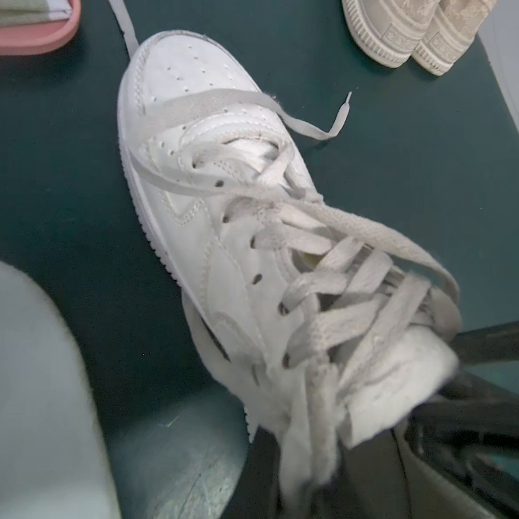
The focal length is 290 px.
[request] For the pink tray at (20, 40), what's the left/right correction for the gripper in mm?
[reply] Left 129 mm
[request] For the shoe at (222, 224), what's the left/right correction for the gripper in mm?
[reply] Left 26 mm
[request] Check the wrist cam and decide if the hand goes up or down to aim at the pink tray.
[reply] Up
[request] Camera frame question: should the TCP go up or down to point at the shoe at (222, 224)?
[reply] Up
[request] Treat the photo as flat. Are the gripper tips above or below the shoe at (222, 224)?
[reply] Below
